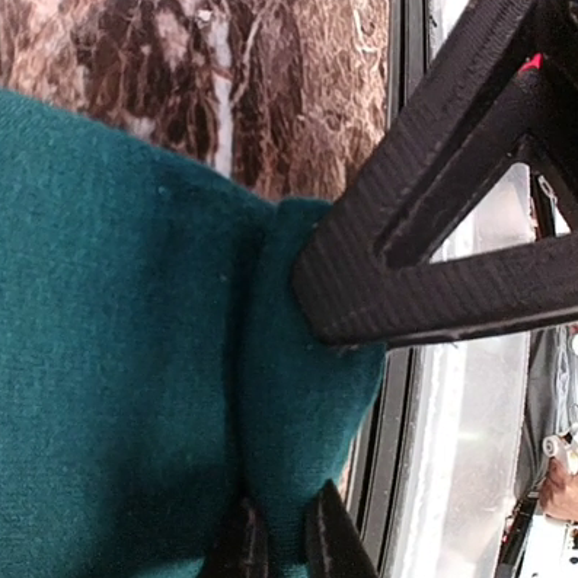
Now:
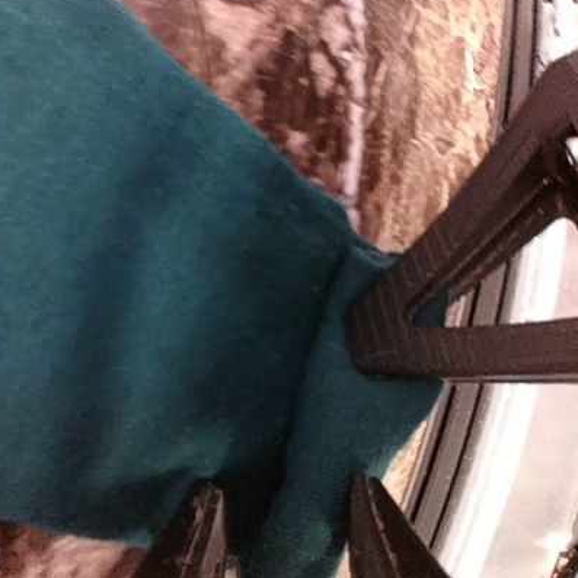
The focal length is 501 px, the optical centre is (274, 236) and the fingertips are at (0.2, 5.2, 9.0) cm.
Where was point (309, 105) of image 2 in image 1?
[155, 81]
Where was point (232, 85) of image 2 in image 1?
[39, 62]
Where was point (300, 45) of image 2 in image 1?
[139, 3]
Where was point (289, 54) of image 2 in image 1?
[122, 15]
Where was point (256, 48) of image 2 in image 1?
[75, 9]
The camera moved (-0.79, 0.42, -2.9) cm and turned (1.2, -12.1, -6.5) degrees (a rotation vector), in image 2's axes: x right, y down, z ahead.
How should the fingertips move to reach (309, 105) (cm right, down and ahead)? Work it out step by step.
Same point in image 1: (155, 81)
Lens distortion: too large to triangulate
Estimated depth ~ 11.4 cm
Right of the camera = (x - centre x) * depth / focal length = (309 - 274) * 11.4 / 501 = 0.8 cm
Down from the camera = (y - centre y) * depth / focal length = (105 - 236) * 11.4 / 501 = -3.0 cm
From the fingertips = (right, down, depth) - fingertips = (0.8, -3.0, 11.4) - (0.2, 5.2, 9.0) = (0.6, -8.2, 2.4) cm
Between the fingers? no
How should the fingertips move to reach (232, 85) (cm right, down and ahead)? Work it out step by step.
Same point in image 1: (39, 62)
Lens distortion: too large to triangulate
Estimated depth ~ 9.8 cm
Right of the camera ~ -0.9 cm
Down from the camera ~ -3.1 cm
From the fingertips = (right, down, depth) - fingertips = (-0.9, -3.1, 9.8) - (0.2, 5.2, 9.0) = (-1.1, -8.3, 0.8) cm
Between the fingers? no
